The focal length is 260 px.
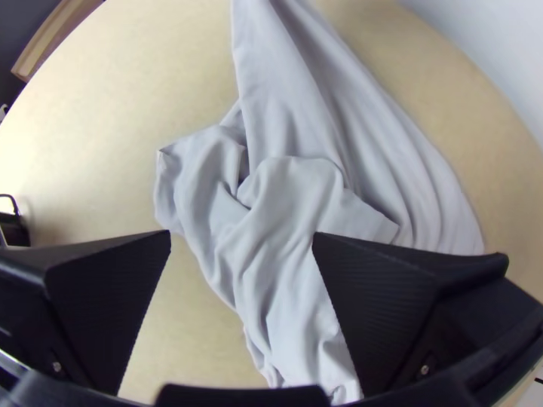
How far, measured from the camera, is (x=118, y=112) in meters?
0.27

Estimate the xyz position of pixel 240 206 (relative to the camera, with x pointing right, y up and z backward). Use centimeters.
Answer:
(-2.8, -0.3, -24.2)

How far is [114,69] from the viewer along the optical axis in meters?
0.28

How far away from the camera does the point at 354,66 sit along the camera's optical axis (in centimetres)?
25.9

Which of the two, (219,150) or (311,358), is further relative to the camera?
(219,150)

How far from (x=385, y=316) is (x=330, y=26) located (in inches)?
13.03

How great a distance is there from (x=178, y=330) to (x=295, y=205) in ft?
0.59

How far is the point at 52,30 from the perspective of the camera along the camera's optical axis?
0.62 m

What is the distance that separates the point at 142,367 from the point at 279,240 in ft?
0.74

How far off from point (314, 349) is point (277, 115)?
22.4 cm

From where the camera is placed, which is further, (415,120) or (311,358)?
(415,120)

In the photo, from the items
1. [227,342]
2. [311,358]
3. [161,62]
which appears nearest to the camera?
[311,358]

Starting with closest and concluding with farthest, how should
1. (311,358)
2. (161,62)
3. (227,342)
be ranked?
(311,358)
(227,342)
(161,62)

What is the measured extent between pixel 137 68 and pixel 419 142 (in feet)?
1.19

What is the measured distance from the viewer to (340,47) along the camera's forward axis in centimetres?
25.7

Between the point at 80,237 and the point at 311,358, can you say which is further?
the point at 80,237

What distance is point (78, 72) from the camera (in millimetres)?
278

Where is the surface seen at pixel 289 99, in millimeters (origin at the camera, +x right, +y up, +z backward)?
(20, 106, -252)

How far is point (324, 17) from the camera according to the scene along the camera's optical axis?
0.907 feet

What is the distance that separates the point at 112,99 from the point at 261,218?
0.24m

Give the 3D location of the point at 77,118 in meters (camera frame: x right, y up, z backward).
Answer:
(-0.265, 0.110, -0.268)

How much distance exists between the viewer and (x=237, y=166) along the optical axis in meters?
0.25

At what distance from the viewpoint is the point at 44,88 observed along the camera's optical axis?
0.908 ft
